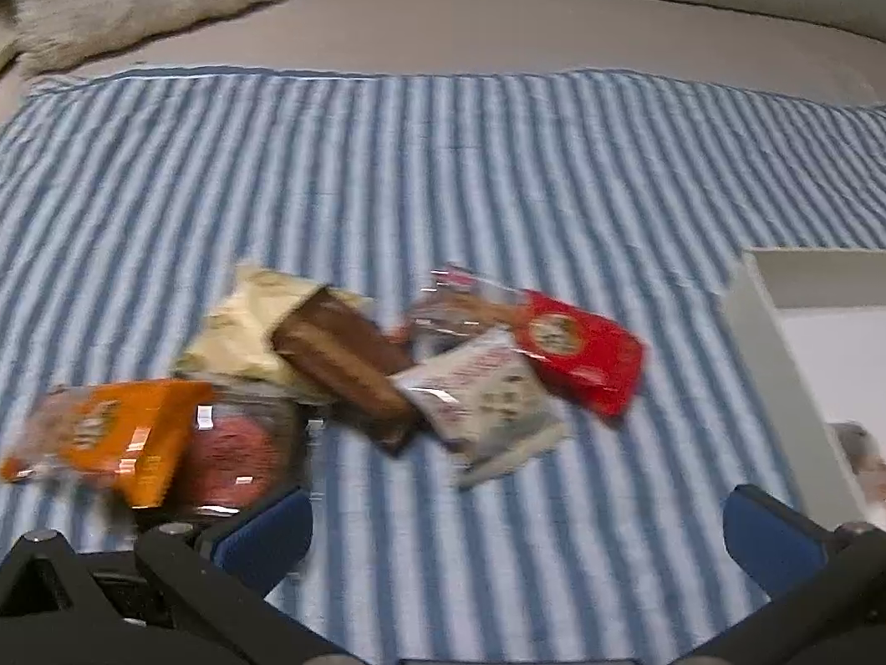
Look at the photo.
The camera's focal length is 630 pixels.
The brown biscuit packet at pixel (326, 340) length in millimeters?
Answer:
84
Quick check: how far is the blue-striped cloth at pixel (84, 245) from the brown biscuit packet at pixel (326, 340) in millimeters?
Answer:
204
How much length does the red packet at pixel (591, 359) have in millimeters?
Answer:
73
